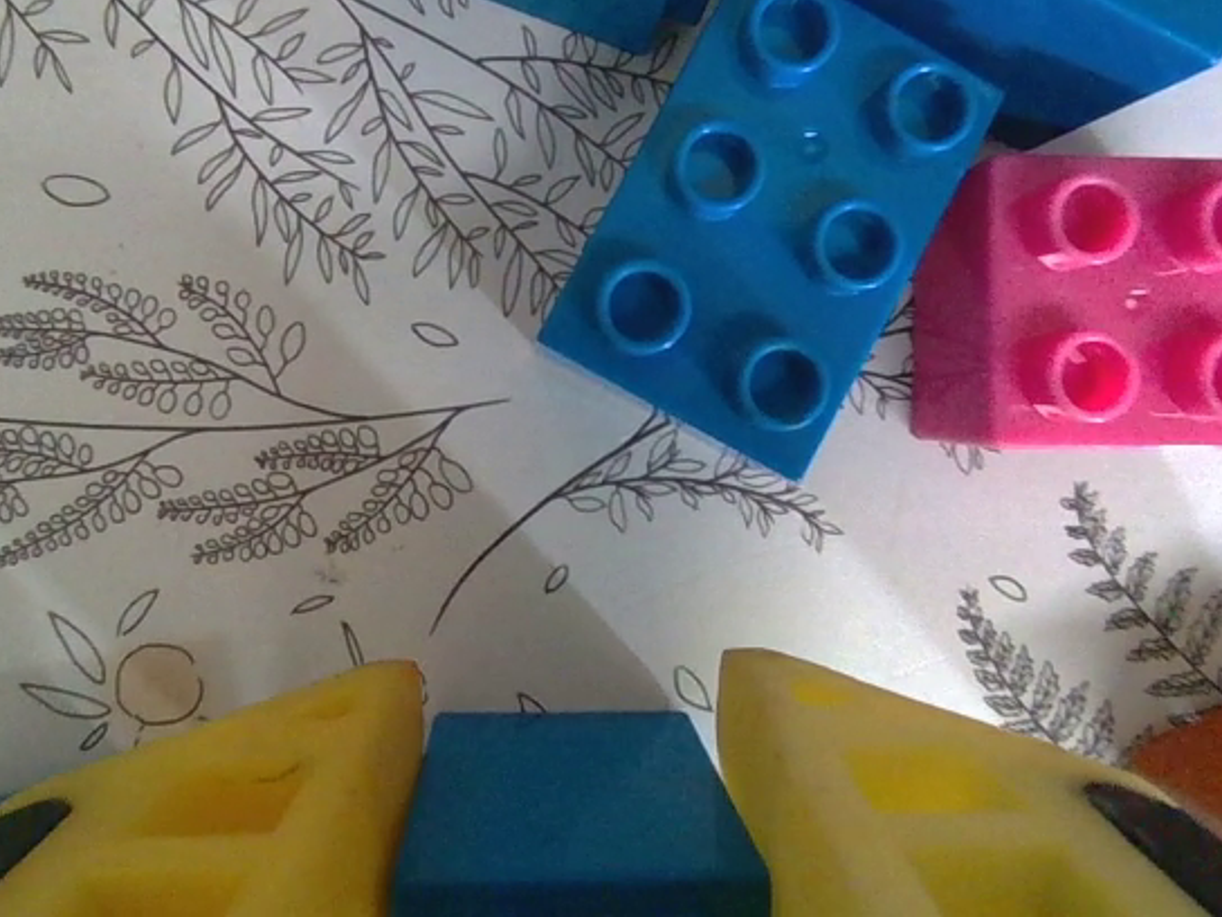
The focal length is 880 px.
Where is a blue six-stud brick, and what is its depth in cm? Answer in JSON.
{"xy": [762, 210], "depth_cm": 9.0}
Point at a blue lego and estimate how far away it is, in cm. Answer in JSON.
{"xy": [576, 828], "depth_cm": 7.8}
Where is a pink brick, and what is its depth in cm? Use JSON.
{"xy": [1086, 300], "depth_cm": 9.1}
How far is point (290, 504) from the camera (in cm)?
10.8
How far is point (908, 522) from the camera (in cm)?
11.1
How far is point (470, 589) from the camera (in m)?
0.109
